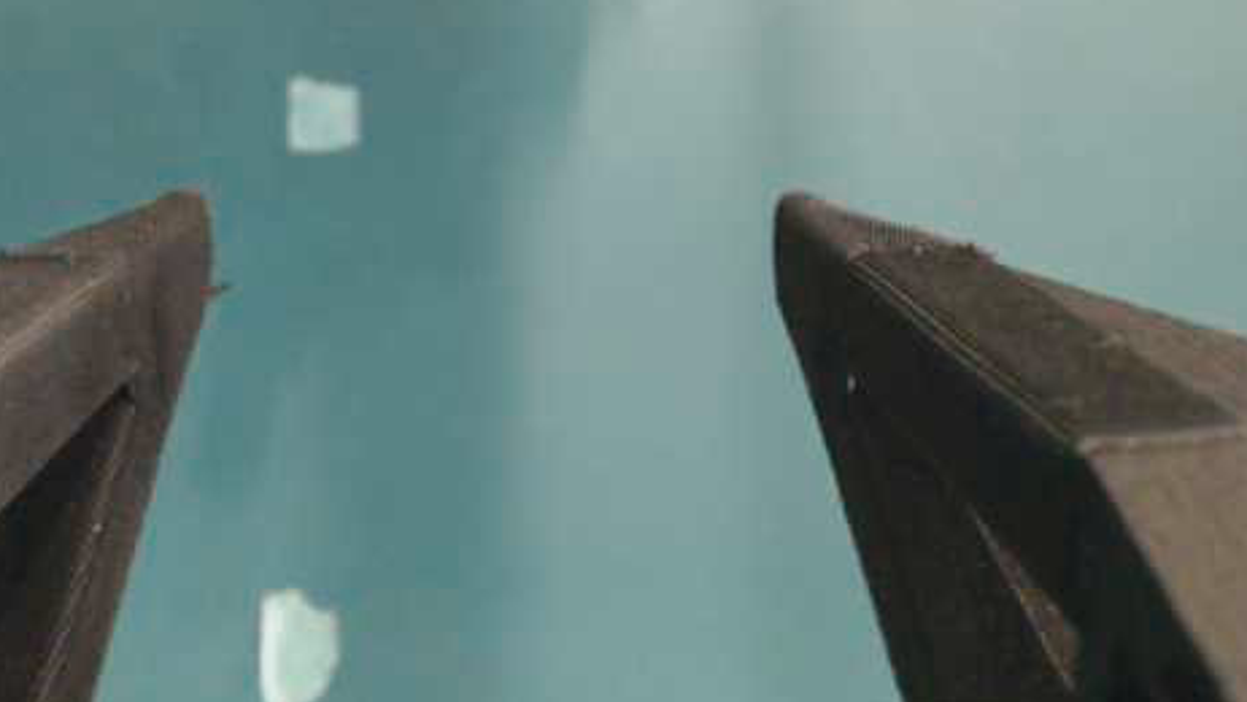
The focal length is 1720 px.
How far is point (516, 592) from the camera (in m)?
0.25
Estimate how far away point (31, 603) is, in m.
0.12
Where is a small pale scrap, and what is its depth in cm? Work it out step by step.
Location: (298, 635)
Edge pixels: (260, 653), (338, 653)
Size in the image = 338 - 260 = 78 px
True size ≈ 1.1 cm
Depth = focal length × true size / size in the image = 1720 × 1.1 / 78 = 24.3 cm
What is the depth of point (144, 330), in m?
0.13
